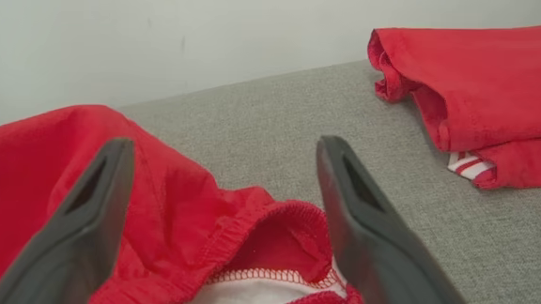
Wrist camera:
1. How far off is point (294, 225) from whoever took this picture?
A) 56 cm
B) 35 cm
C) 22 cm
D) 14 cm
C
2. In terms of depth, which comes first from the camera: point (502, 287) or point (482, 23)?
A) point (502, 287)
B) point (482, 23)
A
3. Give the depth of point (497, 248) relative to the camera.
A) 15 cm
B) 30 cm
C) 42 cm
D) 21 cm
D
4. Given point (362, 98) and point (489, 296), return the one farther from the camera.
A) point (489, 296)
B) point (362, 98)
B
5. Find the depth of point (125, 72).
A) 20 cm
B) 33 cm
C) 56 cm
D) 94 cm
C
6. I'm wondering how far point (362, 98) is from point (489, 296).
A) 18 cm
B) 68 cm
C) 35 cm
A
